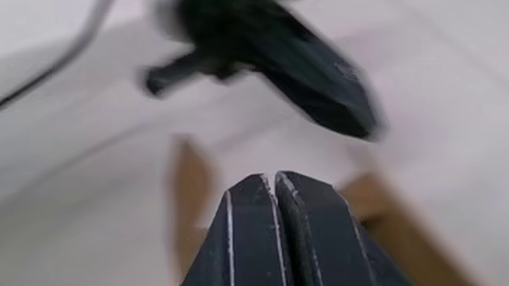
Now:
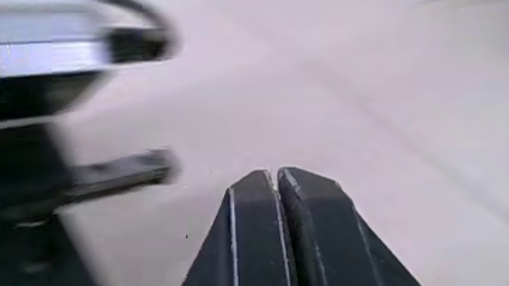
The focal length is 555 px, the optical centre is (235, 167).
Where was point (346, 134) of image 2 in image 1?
[410, 50]
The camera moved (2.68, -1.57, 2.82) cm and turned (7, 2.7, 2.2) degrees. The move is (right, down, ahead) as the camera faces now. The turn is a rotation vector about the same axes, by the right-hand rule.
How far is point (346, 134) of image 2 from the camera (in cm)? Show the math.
Match in image 1: (410, 50)
Lens distortion: small
Corrected for the turn = (410, 50) rotated by (-7, -2.7, -2.2) degrees = (376, 115)
Shift in x = 376 - 346 = 30 px
Pixels from centre = 376 - 235 = 141 px
Depth = (focal length · move right - pixels from centre · move ahead) / shift = (555 · 2.68 - 141 · 2.82) / 30 = (1487.4 - 397.62) / 30 = 1089.78 / 30 = 36.3 cm
